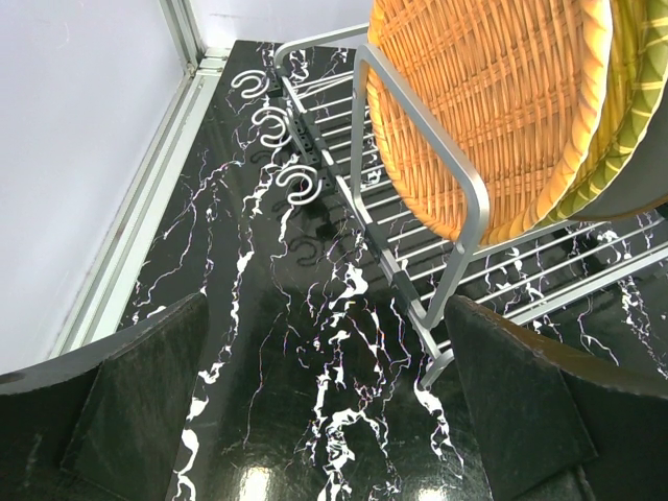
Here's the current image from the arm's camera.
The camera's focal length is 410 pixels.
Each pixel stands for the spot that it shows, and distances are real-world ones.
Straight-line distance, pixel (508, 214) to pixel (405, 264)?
~25.0 cm

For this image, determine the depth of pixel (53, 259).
~43.6 cm

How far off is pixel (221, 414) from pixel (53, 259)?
~25.3 cm

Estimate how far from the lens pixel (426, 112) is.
~22.3 cm

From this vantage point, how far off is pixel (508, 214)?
~20.3 cm

